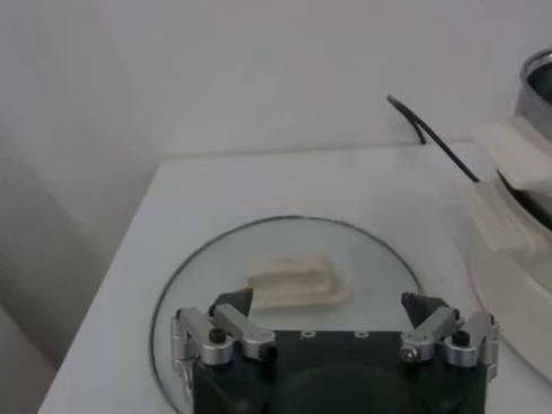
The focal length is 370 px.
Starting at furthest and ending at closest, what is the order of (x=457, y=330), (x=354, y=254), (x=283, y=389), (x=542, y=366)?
(x=354, y=254) → (x=542, y=366) → (x=457, y=330) → (x=283, y=389)

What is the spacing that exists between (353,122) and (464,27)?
0.682 feet

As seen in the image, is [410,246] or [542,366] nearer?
[542,366]

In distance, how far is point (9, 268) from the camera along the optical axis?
2.523ft

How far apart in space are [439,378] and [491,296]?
24.2 centimetres

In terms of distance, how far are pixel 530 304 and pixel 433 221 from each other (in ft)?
0.64

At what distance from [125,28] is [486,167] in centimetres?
57.0

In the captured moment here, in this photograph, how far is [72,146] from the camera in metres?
0.62

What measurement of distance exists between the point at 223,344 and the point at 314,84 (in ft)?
1.58

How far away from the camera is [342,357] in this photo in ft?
0.48

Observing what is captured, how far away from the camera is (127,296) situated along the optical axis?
415mm

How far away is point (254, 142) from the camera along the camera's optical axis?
2.015ft

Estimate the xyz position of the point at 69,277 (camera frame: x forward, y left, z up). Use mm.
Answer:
(785, 418, -143)

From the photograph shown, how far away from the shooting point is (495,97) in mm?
576

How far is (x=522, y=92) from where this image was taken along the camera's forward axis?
0.26 m

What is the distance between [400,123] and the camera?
59.3 centimetres

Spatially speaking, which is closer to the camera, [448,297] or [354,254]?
[448,297]

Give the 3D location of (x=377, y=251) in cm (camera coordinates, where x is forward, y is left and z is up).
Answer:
(42.7, -12.0, -5.2)

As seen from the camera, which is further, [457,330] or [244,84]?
[244,84]

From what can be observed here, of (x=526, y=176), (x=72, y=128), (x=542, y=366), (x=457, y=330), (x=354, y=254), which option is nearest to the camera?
(x=457, y=330)

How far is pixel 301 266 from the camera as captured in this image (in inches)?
13.54

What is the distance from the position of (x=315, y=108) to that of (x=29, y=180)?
0.49 metres

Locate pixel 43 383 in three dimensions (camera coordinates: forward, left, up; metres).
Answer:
(0.695, 0.415, -0.315)
